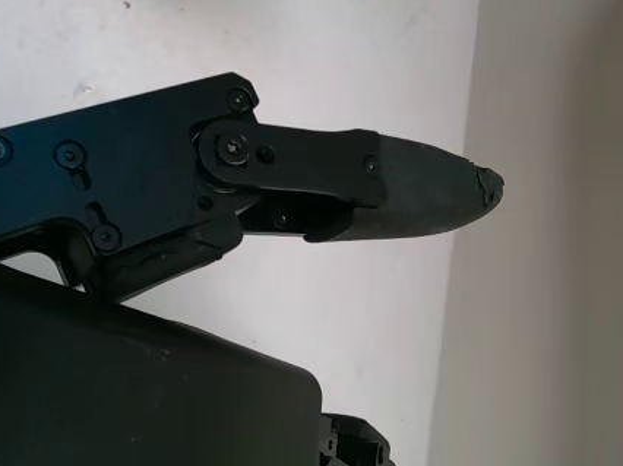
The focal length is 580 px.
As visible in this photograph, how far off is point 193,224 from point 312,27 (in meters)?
0.33

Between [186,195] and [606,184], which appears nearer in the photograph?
[186,195]

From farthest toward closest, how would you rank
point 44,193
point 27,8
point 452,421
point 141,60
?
1. point 452,421
2. point 141,60
3. point 27,8
4. point 44,193

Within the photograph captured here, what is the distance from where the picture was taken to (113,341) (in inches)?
2.57

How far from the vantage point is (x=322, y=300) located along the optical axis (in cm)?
40.1

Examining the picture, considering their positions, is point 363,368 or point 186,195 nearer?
point 186,195

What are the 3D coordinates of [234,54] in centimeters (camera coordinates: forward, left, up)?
(31.0, 4.2, 9.7)

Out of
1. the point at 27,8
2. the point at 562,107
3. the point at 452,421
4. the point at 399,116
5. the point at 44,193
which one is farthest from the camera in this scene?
the point at 562,107

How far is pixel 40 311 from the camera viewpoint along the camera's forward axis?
59mm

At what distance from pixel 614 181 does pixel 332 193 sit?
72.6cm

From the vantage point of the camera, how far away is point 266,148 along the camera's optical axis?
0.09 m

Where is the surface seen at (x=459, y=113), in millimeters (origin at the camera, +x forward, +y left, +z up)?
(713, -180, 146)

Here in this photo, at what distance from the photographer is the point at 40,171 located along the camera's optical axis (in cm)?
7.4

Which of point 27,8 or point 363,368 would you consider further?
point 363,368

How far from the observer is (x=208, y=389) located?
0.248 feet

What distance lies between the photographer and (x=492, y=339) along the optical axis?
26.45 inches

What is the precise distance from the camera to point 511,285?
0.69 meters

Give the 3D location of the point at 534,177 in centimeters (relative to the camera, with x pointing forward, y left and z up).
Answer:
(75.2, -28.3, 7.1)

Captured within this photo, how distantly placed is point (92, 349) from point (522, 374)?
657 mm

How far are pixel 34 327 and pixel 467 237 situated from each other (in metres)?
0.71

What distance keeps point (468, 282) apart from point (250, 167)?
0.65 meters

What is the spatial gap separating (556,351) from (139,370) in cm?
66.2

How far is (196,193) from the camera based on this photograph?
0.282 feet
